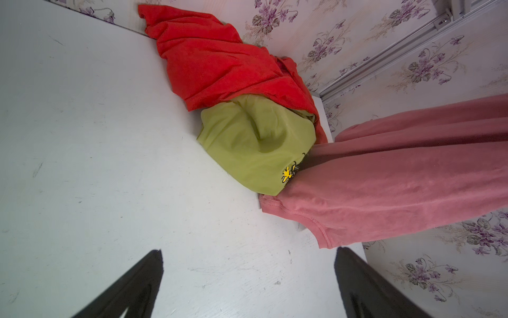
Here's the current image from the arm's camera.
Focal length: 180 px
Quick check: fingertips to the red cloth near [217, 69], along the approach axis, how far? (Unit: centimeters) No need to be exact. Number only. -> 27
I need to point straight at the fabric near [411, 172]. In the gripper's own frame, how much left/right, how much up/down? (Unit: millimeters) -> right by 213 and down by 35
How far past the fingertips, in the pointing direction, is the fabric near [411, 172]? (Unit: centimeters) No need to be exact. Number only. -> 14
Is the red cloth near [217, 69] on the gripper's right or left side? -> left
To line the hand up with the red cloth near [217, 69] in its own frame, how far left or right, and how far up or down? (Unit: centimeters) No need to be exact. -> left by 5 and up by 8
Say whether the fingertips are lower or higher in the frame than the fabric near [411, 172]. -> lower
